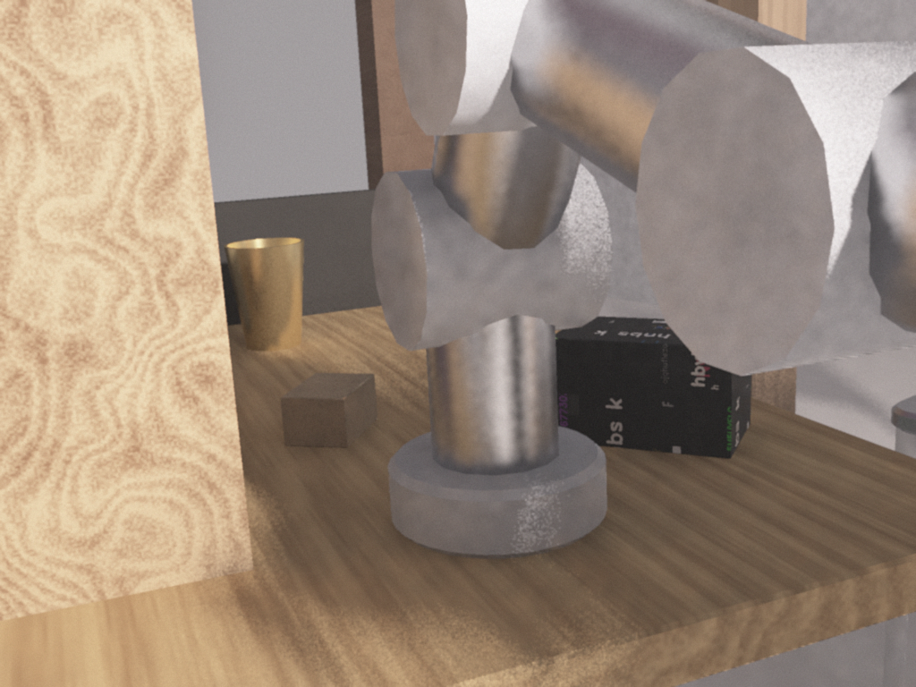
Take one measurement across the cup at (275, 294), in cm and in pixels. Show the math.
Physical size: about 6.0 cm
Endpoints: (235, 294), (301, 294)
Size in pixels = 301 - 235 = 66 px
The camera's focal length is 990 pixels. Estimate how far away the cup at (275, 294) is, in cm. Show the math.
Distance from the camera = focal length * physical size / size in pixels = 990 * 6.0 / 66 = 90.0 cm
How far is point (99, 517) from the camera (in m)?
0.45
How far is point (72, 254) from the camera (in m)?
0.42
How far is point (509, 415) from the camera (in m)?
0.48
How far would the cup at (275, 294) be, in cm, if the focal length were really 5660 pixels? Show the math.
Distance from the camera = focal length * physical size / size in pixels = 5660 * 6.0 / 66 = 514.5 cm
